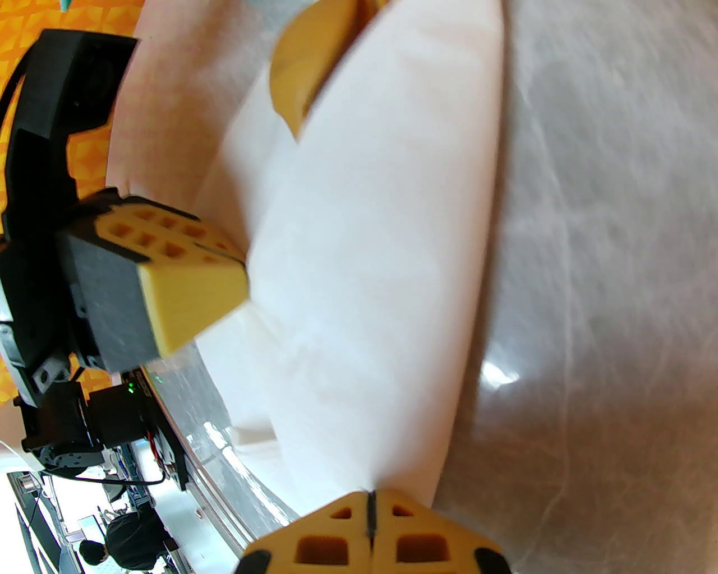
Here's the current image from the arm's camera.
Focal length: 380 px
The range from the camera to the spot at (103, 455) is 272 mm.
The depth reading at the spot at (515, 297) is 69 mm.
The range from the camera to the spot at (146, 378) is 327 mm.
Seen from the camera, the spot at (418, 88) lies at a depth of 66 mm.
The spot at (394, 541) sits 65 mm from the camera.
